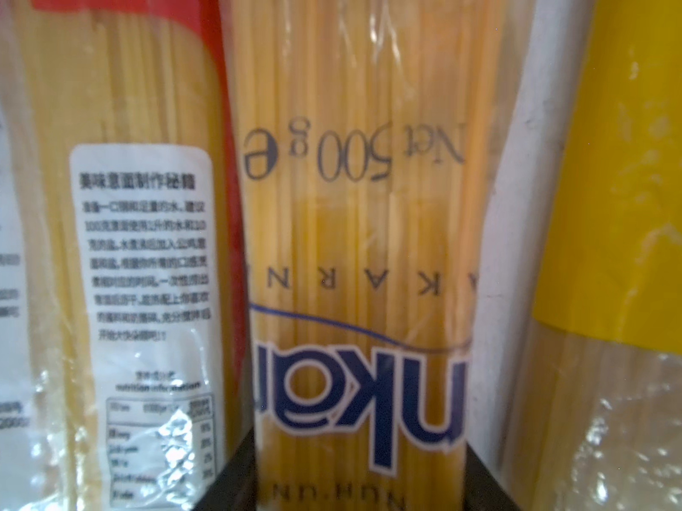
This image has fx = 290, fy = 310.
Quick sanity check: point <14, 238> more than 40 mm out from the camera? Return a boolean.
true
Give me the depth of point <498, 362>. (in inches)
3.7 in
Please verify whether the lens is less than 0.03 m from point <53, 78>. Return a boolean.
false
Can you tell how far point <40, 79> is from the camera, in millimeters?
71 mm
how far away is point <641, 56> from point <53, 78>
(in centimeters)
14.1 cm
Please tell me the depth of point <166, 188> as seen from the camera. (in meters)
0.075 m
